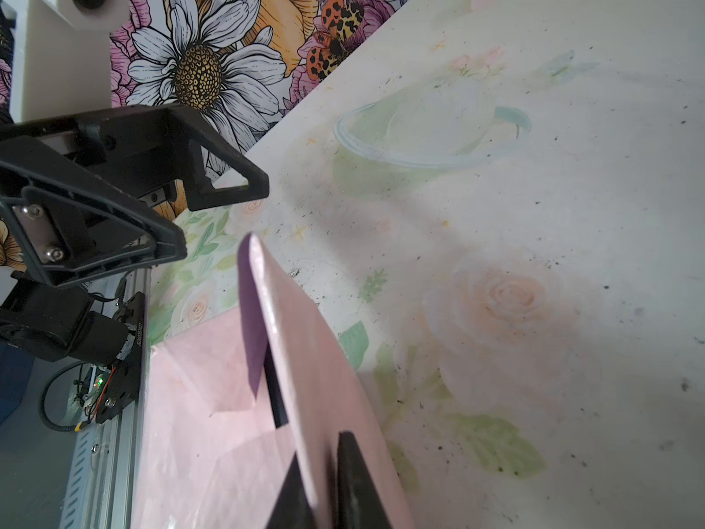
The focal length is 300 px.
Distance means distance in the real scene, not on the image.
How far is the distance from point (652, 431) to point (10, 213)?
0.317 metres

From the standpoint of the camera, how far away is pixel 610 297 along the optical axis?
7.77 inches

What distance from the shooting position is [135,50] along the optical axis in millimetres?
486

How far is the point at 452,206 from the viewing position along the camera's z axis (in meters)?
0.288

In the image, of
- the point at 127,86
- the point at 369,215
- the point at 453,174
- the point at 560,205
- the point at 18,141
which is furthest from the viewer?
the point at 127,86

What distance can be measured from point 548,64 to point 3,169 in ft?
1.424

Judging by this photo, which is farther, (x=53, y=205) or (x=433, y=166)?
(x=433, y=166)

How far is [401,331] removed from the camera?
9.60 inches

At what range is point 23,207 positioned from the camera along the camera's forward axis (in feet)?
0.388

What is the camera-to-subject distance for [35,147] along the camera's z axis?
119 millimetres

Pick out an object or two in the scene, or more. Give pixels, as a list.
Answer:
- gift box [276,389]

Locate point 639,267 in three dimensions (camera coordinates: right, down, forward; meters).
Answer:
(0.176, 0.002, 0.200)

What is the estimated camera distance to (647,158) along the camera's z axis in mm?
235

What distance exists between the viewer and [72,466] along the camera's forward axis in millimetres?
337

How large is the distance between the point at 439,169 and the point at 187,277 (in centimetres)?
38.6

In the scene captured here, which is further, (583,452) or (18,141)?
(583,452)

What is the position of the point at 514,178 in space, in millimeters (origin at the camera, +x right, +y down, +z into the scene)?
(139, -69, 275)

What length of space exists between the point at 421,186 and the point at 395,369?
181 millimetres
